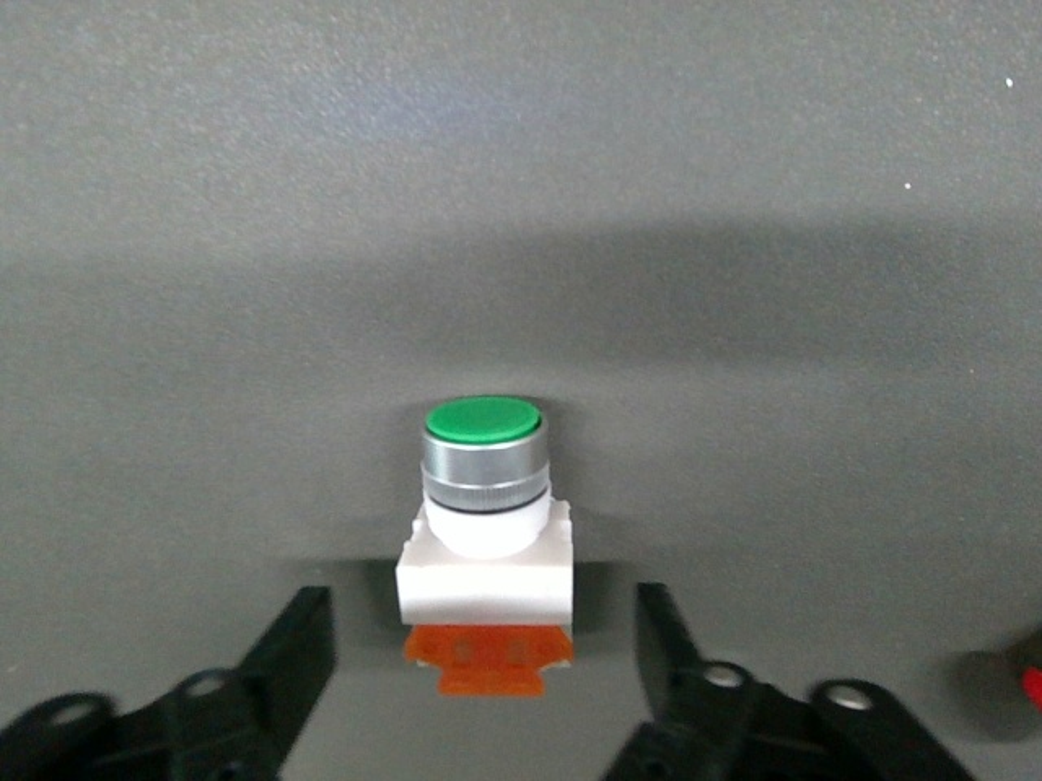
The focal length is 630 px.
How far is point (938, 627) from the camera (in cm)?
16.7
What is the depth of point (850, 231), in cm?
13.5
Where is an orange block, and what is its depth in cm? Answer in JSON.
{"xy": [482, 659], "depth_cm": 13.8}
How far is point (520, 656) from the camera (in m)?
0.138
